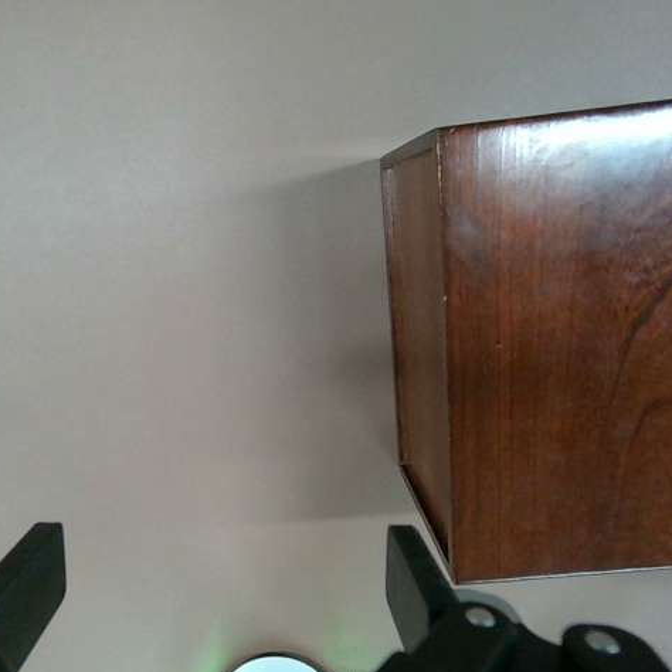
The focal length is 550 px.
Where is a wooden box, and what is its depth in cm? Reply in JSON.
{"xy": [549, 234], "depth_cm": 37.0}
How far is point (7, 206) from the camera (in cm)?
58.8
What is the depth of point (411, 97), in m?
0.55
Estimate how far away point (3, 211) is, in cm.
59.0
